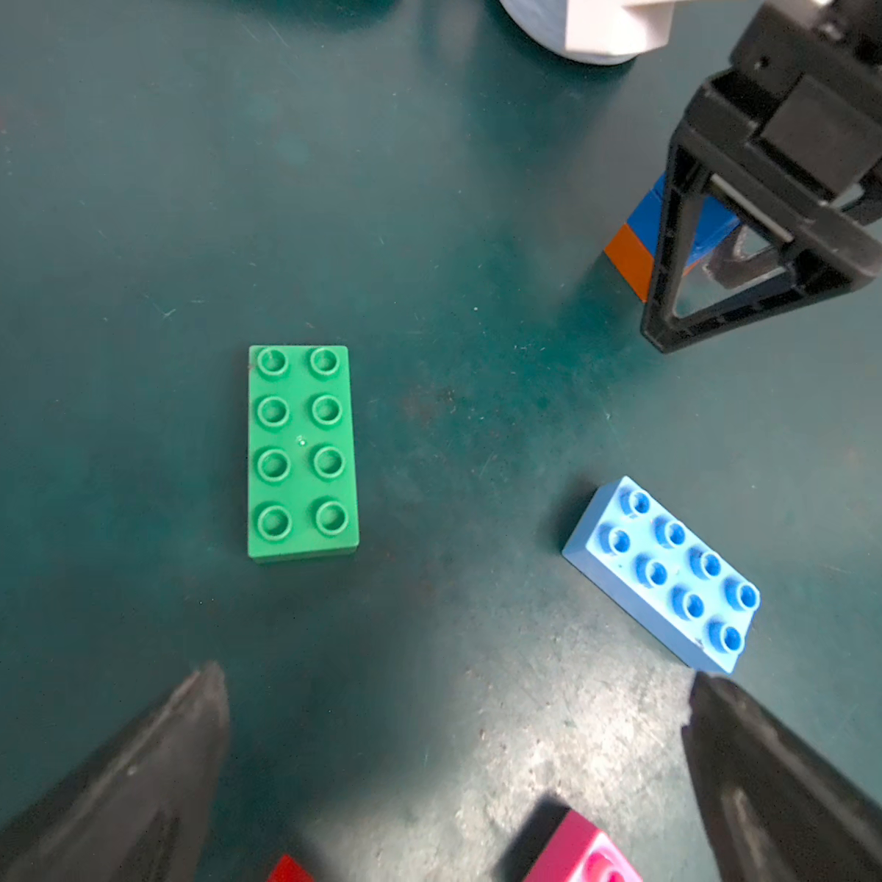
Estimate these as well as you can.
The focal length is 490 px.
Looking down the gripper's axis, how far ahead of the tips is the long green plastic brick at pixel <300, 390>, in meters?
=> 0.08m
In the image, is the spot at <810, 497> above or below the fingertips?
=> above
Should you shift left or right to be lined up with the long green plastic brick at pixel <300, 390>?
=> left
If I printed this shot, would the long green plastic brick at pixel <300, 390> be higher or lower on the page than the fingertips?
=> higher
